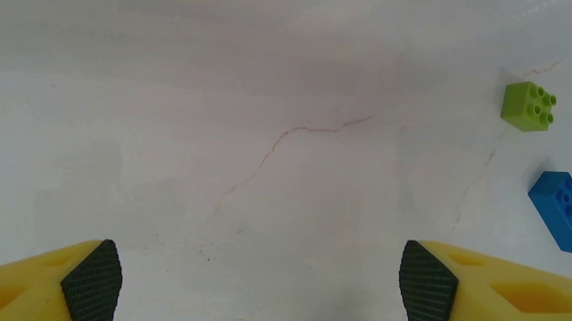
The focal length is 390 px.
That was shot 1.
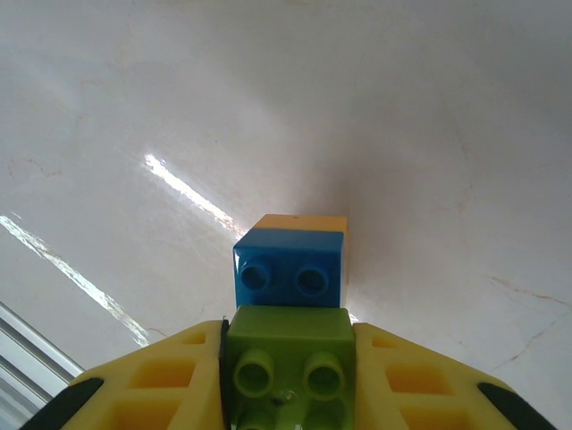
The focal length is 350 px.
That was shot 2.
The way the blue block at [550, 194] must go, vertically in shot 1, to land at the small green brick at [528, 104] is up.
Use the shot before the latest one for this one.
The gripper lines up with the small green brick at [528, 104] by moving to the right.
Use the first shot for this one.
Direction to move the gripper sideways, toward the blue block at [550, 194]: right.
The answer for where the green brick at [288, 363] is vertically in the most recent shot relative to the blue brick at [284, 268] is down.
